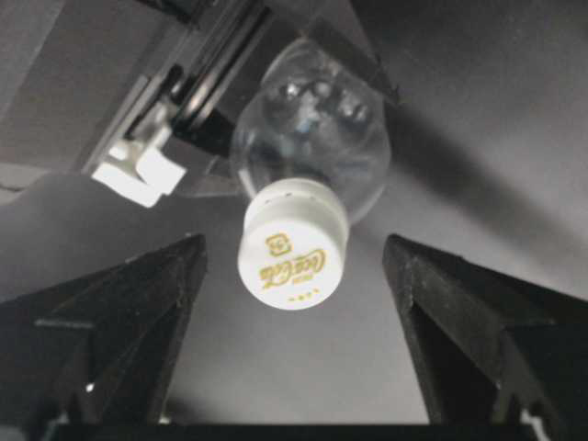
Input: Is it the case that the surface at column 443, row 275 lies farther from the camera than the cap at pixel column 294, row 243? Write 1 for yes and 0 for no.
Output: 0
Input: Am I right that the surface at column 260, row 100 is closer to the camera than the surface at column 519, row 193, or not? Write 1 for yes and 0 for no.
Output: 1
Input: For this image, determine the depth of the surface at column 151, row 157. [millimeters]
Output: Approximately 258 millimetres.
